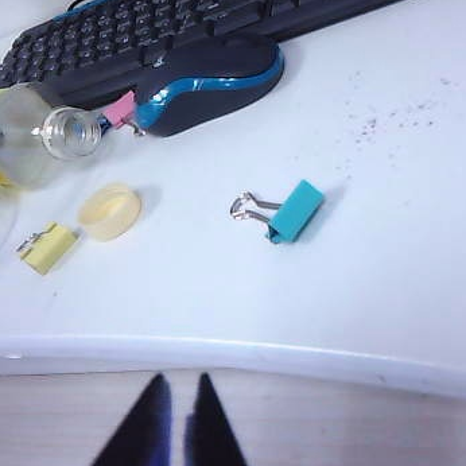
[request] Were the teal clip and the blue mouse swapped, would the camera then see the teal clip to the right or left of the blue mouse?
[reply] Left
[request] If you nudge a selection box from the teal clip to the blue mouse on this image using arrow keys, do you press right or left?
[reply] Left
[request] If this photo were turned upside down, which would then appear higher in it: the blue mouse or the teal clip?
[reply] The teal clip
